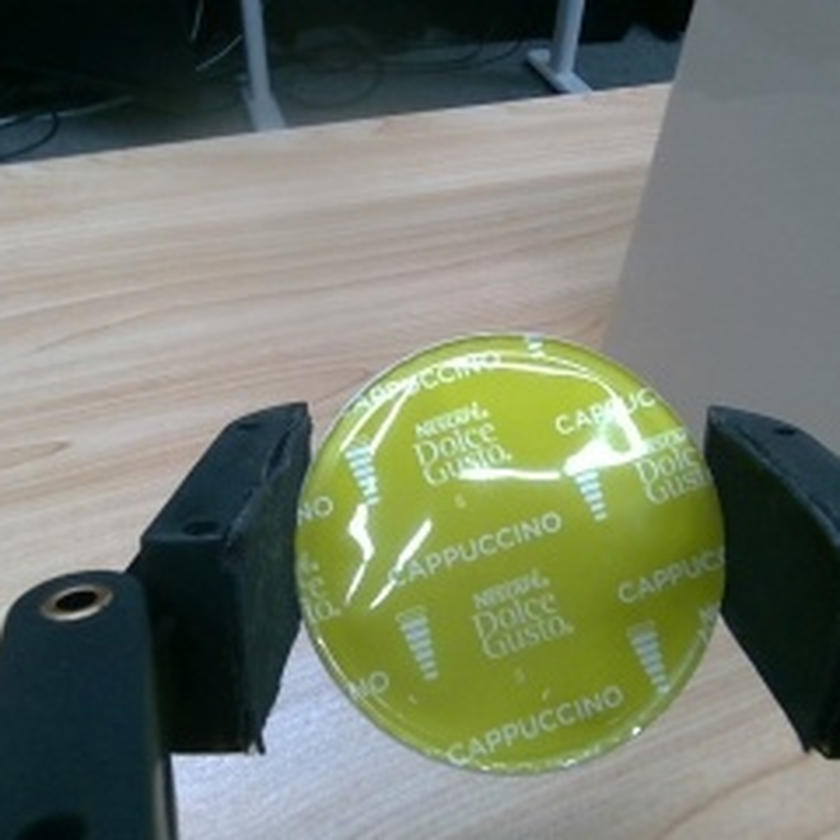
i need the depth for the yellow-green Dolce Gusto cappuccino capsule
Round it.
Roughly 8 cm

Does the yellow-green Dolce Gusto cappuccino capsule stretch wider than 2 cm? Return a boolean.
True

